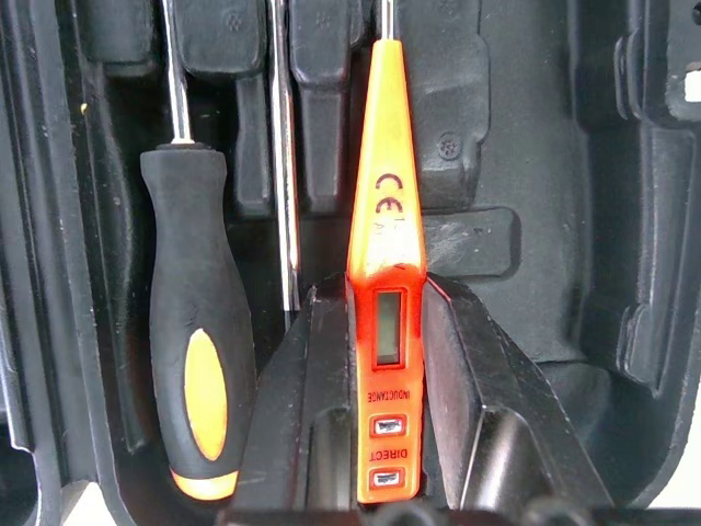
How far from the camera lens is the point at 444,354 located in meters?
0.076

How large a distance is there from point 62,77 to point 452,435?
0.094m

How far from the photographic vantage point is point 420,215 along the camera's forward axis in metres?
0.092

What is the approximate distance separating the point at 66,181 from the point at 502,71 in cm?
9.9

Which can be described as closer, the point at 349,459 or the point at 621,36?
the point at 349,459

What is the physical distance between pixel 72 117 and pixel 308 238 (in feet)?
0.170

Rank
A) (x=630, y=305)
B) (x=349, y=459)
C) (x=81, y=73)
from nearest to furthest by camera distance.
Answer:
(x=349, y=459), (x=81, y=73), (x=630, y=305)

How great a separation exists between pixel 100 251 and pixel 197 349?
1.09 inches

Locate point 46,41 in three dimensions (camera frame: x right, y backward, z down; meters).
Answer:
(-0.056, -0.078, -0.041)

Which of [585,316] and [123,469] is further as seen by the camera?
[585,316]

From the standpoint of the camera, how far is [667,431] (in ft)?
0.337

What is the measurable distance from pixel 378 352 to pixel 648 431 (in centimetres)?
7.1

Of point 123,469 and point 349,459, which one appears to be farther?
point 123,469

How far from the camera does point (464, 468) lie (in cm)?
6.4

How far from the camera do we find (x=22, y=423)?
0.082 meters

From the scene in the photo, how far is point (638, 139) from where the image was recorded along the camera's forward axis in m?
0.097

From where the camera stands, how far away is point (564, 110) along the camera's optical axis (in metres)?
0.108

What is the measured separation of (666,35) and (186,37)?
0.098 metres

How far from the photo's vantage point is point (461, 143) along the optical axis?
9.1 centimetres

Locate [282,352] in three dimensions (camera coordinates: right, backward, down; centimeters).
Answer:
(-1.2, -7.2, 1.4)

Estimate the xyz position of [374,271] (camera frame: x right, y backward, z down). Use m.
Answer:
(0.004, -0.091, 0.001)

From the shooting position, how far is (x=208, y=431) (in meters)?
0.093

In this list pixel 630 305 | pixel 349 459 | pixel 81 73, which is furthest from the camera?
pixel 630 305
